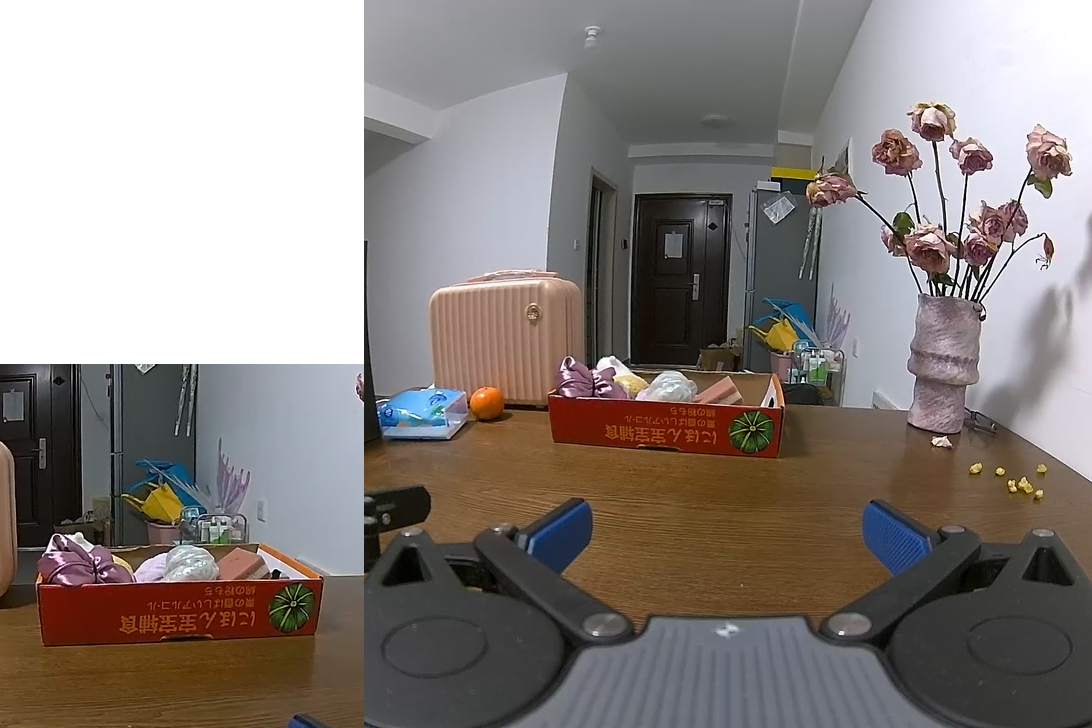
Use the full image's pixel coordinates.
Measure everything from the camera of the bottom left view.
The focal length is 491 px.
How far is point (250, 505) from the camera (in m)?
2.238
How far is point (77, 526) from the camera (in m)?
4.470
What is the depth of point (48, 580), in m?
0.536
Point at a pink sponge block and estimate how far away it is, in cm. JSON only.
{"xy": [242, 561], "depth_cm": 59.2}
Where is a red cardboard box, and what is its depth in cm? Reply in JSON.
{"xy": [178, 613], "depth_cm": 54.0}
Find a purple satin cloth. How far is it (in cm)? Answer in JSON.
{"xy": [72, 567], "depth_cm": 52.5}
